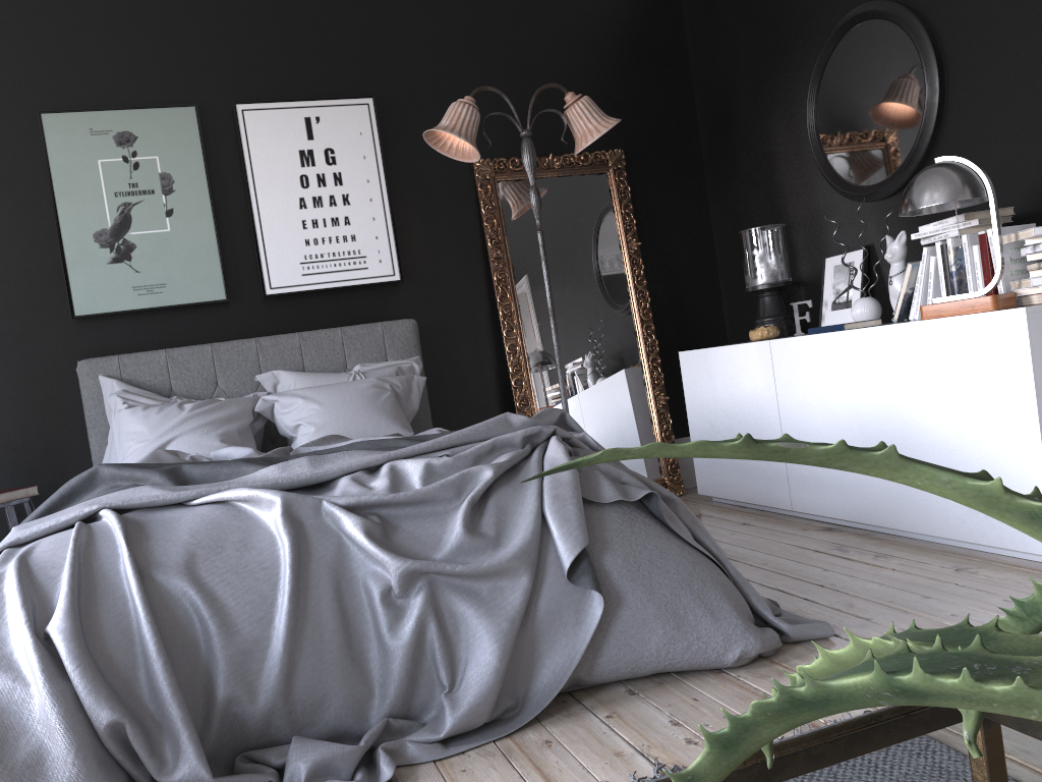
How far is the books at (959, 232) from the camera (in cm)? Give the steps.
Endpoints: (920, 241), (991, 224)
Physical size ≈ 29.8 cm
Size in pixels = √((991 - 920)² + (241 - 224)²) = 73 px
Focal length ≈ 900 px
Depth = focal length · physical size / size in pixels = 900 · 29.8 / 73 = 367.4 cm
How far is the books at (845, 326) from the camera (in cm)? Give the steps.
Endpoints: (807, 331), (882, 321)
Physical size ≈ 33.2 cm
Size in pixels = √((882 - 807)² + (331 - 321)²) = 76 px
Depth = focal length · physical size / size in pixels = 900 · 33.2 / 76 = 393.2 cm
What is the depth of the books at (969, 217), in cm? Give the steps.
Endpoints: (918, 229), (1013, 209)
Physical size ≈ 39.7 cm
Size in pixels = √((1013 - 918)² + (229 - 209)²) = 97 px
Depth = focal length · physical size / size in pixels = 900 · 39.7 / 97 = 368.4 cm
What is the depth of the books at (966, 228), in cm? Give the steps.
Endpoints: (911, 234), (1012, 221)
Physical size ≈ 41.3 cm
Size in pixels = √((1012 - 911)² + (234 - 221)²) = 102 px
Depth = focal length · physical size / size in pixels = 900 · 41.3 / 102 = 364.4 cm
